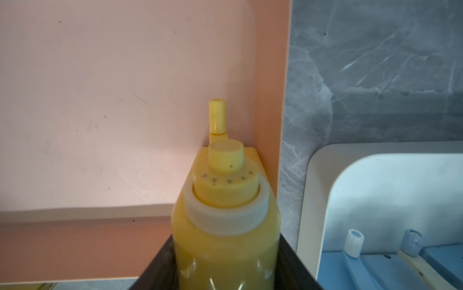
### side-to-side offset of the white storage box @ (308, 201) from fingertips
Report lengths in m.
right by 0.069

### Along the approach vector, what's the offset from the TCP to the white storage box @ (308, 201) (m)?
0.040

